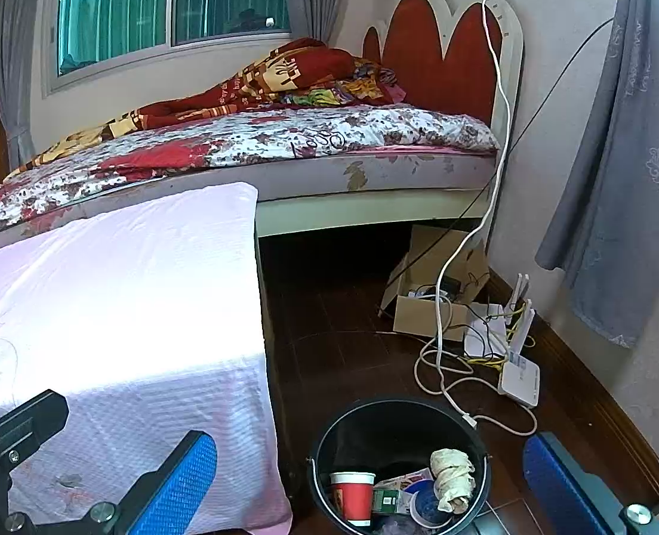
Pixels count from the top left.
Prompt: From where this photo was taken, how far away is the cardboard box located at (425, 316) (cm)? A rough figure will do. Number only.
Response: 95

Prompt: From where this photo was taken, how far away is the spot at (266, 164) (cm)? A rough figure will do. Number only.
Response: 85

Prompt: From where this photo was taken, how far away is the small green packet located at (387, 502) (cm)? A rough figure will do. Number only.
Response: 46

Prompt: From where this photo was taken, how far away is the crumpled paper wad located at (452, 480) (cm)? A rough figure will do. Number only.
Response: 39

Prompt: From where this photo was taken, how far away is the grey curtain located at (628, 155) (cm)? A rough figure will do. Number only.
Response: 45

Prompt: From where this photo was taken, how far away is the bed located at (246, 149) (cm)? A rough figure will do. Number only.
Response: 83

